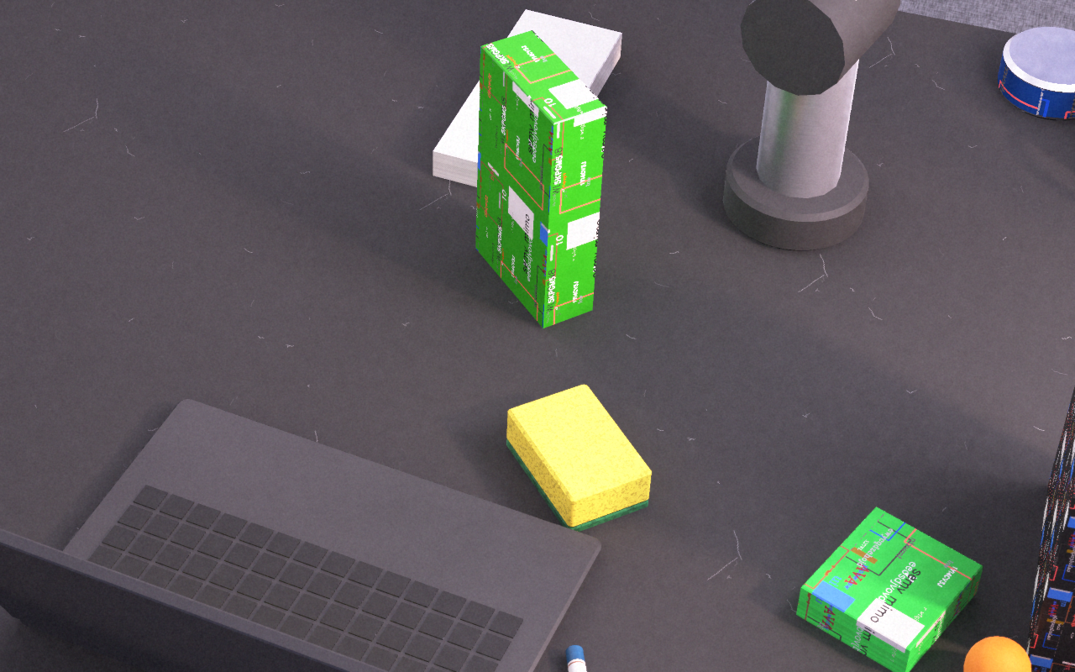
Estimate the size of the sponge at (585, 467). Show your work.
Real size ≈ 9.5 cm
Edge pixels: (538, 400), (619, 516)
Size in pixels = √((619 − 538)² + (516 − 400)²) = 141 px
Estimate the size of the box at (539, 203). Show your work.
Real size ≈ 19.8 cm
Edge pixels: (537, 322), (544, 43)
Size in pixels = √((544 − 537)² + (322 − 43)²) = 279 px
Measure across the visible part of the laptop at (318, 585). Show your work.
Real size ≈ 30.4 cm
Edge pixels: (94, 509), (541, 662)
Size in pixels = √((541 − 94)² + (662 − 509)²) = 472 px
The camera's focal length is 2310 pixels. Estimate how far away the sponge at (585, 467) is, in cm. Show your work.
Distance = focal length × real size / size in pixels = 2310 × 9.5 / 141 = 155.6 cm
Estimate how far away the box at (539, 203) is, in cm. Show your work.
Distance = focal length × real size / size in pixels = 2310 × 19.8 / 279 = 163.9 cm
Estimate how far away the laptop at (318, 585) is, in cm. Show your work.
Distance = focal length × real size / size in pixels = 2310 × 30.4 / 472 = 148.8 cm
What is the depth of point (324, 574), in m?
1.423
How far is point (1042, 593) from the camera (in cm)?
137.8
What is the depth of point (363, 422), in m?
1.539
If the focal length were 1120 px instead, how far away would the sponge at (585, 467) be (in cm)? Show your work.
Distance = focal length × real size / size in pixels = 1120 × 9.5 / 141 = 75.5 cm
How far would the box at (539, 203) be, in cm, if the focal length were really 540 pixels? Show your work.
Distance = focal length × real size / size in pixels = 540 × 19.8 / 279 = 38.3 cm
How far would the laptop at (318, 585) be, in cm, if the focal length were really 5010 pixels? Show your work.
Distance = focal length × real size / size in pixels = 5010 × 30.4 / 472 = 322.7 cm
